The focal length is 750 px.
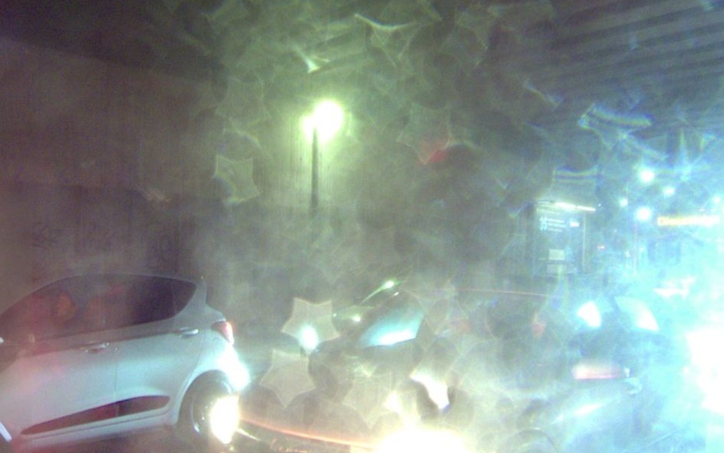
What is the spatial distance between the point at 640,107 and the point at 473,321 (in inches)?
631

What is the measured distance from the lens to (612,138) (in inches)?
986

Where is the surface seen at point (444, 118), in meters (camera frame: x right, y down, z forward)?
(2.20, -2.87, 21.91)

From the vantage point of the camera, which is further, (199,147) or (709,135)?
(709,135)

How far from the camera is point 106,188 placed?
12.5m

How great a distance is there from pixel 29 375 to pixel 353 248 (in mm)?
13170

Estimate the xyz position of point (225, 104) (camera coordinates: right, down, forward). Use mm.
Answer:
(-2691, -2306, 14712)

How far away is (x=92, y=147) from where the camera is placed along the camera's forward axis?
12.3m

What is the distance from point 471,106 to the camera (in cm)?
1956

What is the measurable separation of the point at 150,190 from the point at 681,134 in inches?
688

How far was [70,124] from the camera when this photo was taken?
12.0 metres

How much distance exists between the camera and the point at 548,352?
4.14m

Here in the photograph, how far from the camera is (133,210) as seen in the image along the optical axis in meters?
12.9

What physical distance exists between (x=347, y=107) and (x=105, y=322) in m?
14.8

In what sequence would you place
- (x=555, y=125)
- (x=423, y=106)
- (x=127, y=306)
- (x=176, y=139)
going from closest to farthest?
1. (x=127, y=306)
2. (x=176, y=139)
3. (x=423, y=106)
4. (x=555, y=125)

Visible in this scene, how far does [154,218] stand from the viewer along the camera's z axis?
13291mm

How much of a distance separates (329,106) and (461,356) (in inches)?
462

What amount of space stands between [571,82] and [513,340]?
13.0 metres

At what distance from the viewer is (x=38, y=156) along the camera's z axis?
11435 mm

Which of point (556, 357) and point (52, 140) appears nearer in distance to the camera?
point (556, 357)

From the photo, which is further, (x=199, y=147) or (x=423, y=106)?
(x=423, y=106)

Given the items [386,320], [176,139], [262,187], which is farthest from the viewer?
[262,187]

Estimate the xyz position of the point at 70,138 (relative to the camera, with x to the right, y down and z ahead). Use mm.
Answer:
(-4804, -1419, 11951)
